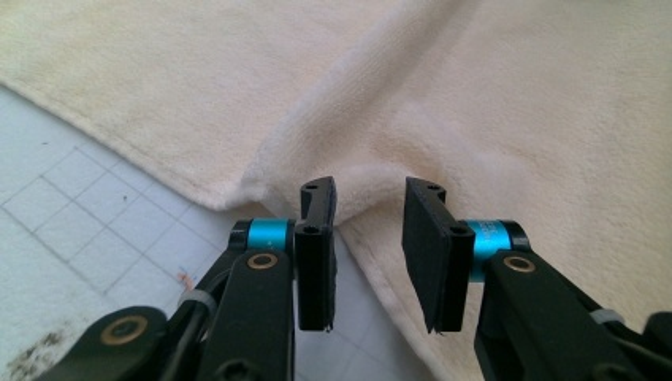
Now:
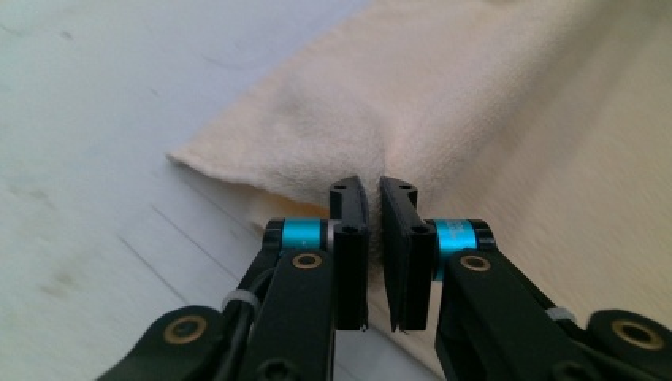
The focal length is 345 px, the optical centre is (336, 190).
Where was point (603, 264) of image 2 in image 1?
[484, 208]
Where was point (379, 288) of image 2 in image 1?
hidden
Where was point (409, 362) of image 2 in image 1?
hidden
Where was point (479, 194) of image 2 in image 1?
[374, 149]
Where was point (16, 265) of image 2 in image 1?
out of view
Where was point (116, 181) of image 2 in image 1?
[1, 152]
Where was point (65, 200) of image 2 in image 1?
out of view
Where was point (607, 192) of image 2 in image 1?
[497, 143]
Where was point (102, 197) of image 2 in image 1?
out of view
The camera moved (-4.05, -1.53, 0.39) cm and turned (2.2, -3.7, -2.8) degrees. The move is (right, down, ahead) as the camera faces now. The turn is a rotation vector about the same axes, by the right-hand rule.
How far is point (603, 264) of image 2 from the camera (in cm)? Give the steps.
In image 1: (484, 208)
Lens distortion: small
With the camera's turn undone = (484, 208) rotated by (-2.2, 3.7, 2.8) degrees = (510, 230)
Parallax in x = 510 − 603 = -93 px
Pixels from centre = 510 − 336 = 174 px
Depth = (focal length × move right − pixels from centre × move ahead) / parallax = (345 × (-4.05) − 174 × 0.39) / (-93) = (-1397.25 − 67.86) / (-93) = -1465.11 / (-93) = 15.8 cm
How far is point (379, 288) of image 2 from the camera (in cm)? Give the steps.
In image 1: hidden, so can't triangulate
Depth by eye ≈ 13.3 cm
